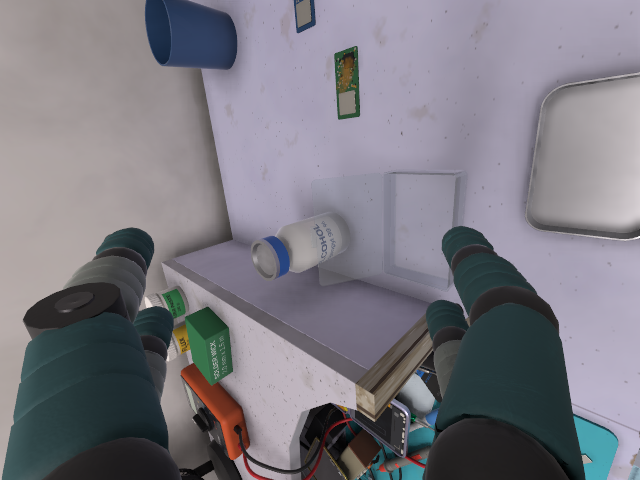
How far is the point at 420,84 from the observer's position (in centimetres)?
23.5

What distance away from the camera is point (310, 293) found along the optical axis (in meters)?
0.324

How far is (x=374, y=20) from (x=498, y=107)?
5.12 inches

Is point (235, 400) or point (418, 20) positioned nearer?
point (418, 20)

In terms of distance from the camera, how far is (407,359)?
0.217 m

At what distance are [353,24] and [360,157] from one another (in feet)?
0.380

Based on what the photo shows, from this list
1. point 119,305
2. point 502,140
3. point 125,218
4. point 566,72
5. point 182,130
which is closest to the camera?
point 119,305

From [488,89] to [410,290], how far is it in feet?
0.612

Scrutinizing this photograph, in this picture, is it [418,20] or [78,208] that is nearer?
[418,20]

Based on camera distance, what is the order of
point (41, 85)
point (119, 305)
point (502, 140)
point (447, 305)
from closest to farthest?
1. point (119, 305)
2. point (447, 305)
3. point (502, 140)
4. point (41, 85)

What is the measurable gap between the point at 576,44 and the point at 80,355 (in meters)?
0.263

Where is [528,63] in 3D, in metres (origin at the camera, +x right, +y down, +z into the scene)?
(0.134, -0.114, 0.186)

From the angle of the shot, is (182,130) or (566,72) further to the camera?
(182,130)

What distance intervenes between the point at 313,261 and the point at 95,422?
10.21 inches

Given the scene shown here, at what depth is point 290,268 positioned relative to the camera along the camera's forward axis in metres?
0.295

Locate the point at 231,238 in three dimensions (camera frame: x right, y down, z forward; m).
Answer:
(-0.173, -0.003, 0.565)

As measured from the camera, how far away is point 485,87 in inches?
8.10

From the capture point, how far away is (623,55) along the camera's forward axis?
0.158 m

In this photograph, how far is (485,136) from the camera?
0.214 m

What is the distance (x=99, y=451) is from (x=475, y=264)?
0.096 metres

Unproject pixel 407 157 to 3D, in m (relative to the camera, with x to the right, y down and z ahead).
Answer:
(0.079, -0.074, 0.261)

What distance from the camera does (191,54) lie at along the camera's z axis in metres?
0.349

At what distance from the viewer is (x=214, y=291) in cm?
34.8
